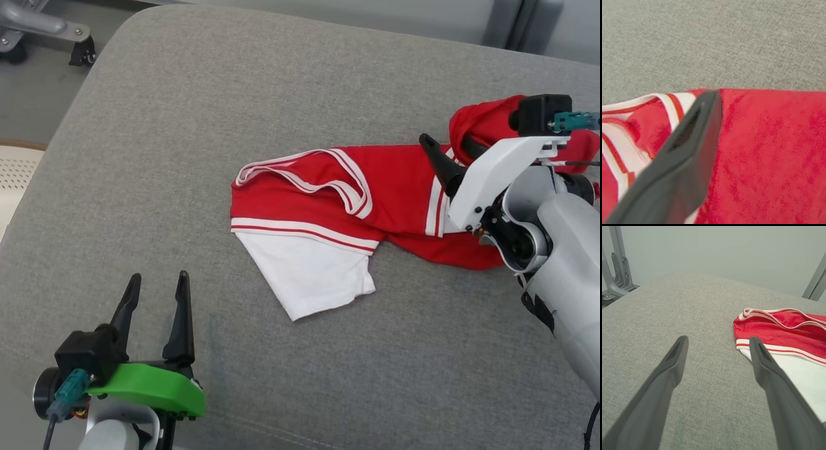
Between the red cloth at x=765, y=163 and the point at x=645, y=105, the more distant from the lens is the point at x=645, y=105.
From the viewpoint of this photo, the point at x=727, y=26 is 28.3 centimeters away.
Relative to the camera, the point at x=634, y=51 sits at a depth of 33.2 centimeters.
The segment joining the red cloth at x=765, y=163 and the point at x=606, y=190 has a length of 11.9 centimeters.
Seen from the camera, the point at x=674, y=112 lies at a depth of 23.9 centimeters.
Between the point at x=787, y=150 and the point at x=670, y=164, the lens is nearest to the point at x=670, y=164.
The range from the camera to the point at x=606, y=190 is 25.6 centimeters.
